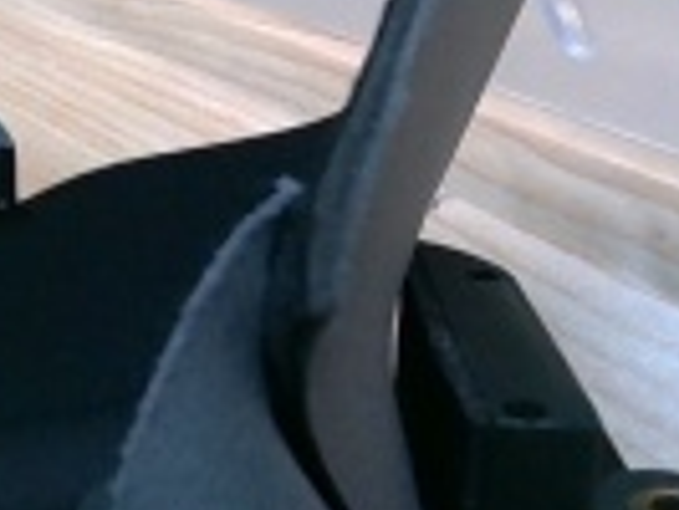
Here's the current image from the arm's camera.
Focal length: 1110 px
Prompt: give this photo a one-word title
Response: gripper

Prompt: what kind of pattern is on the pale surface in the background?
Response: light wood grain streaks

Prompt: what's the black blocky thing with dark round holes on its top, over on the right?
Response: it looks like a black plastic or metal part with screw holes, probably a piece of the gripper.

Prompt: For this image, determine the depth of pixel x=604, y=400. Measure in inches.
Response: 8.9 in

